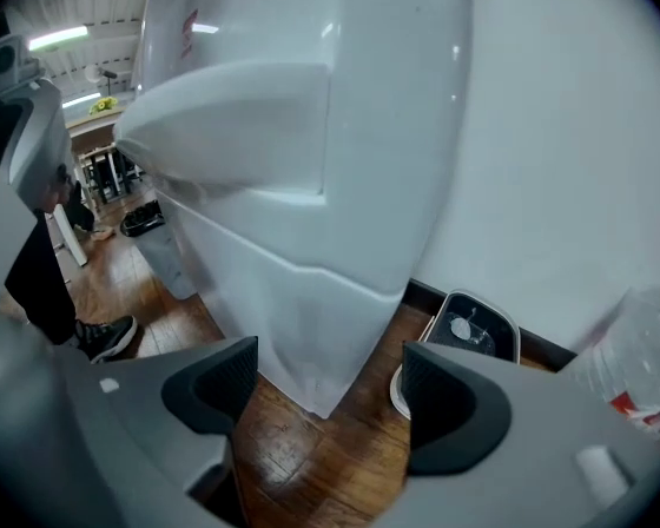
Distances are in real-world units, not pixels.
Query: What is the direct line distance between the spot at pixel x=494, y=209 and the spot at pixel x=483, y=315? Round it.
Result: Straight line: 22 cm.
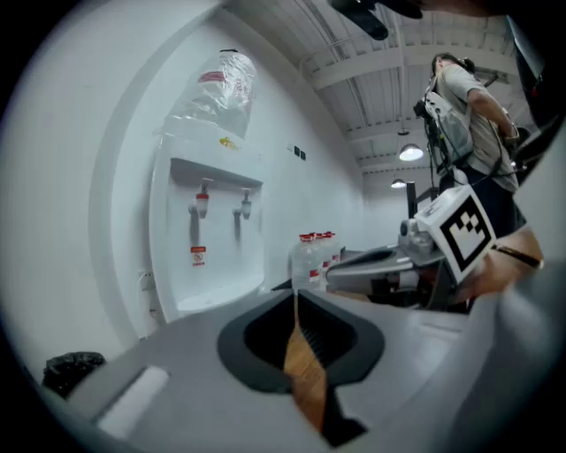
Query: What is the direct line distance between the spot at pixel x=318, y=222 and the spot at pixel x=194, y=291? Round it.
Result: Straight line: 147 cm.
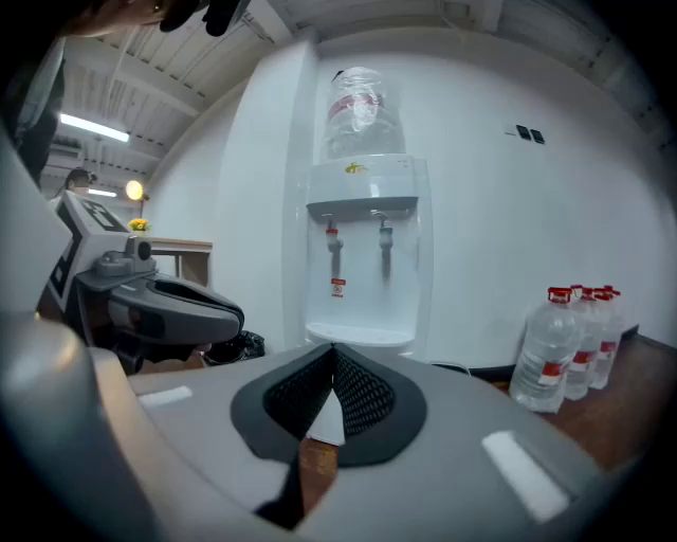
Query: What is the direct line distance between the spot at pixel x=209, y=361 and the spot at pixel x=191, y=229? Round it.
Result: Straight line: 105 cm.
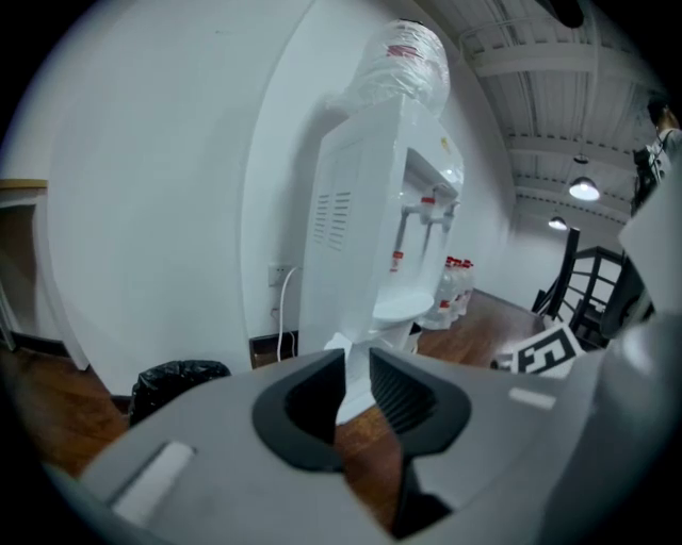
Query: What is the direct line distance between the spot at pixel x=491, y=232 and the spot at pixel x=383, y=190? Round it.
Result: Straight line: 290 cm.
